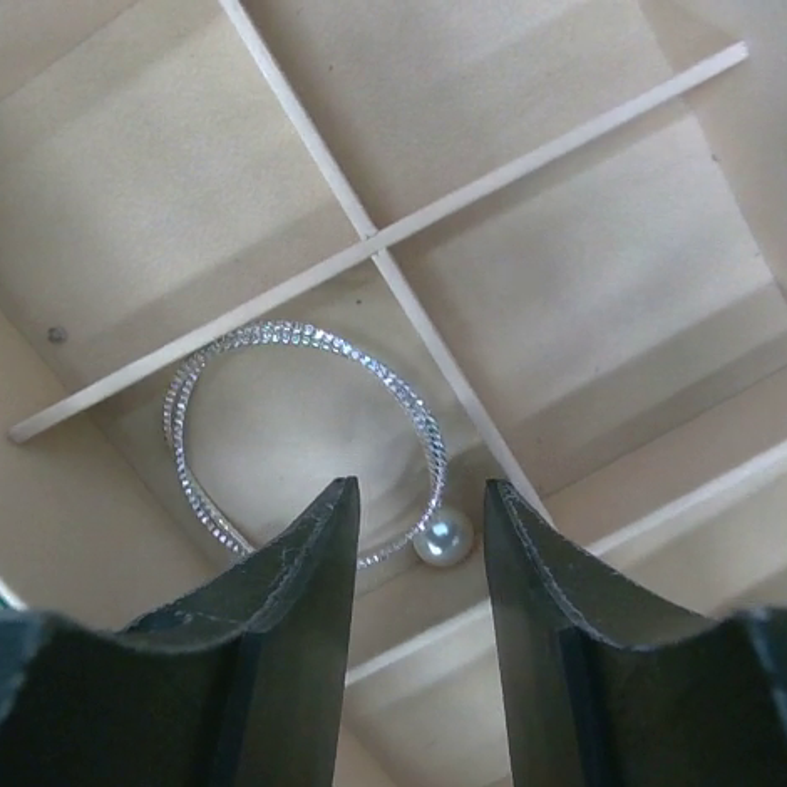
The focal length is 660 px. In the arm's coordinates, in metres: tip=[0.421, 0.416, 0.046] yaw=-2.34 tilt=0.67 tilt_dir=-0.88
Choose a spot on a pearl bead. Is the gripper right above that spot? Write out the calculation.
Pearl bead: at (444, 543)
Going straight down, the gripper lands at: (414, 470)
Offset right in the image: about 0.006 m
Offset up in the image: about -0.016 m
Image right, in the arm's axes = (cos(yaw), sin(yaw)) = (cos(-2.34), sin(-2.34)) = (-0.696, -0.718)
Image up, in the arm's axes = (-sin(yaw), cos(yaw)) = (0.718, -0.696)
Move = offset right * image right + offset up * image up = 0.006 * (-0.696, -0.718) + (-0.016) * (0.718, -0.696) = (-0.016, 0.007) m
Target = tip + move = (0.421, 0.416) + (-0.016, 0.007) = (0.405, 0.423) m
Length of the move = sqrt((-0.016)^2 + 0.007^2) = 0.017 m
Lined up (within 0.02 m)? 0.017 < 0.02, so yes
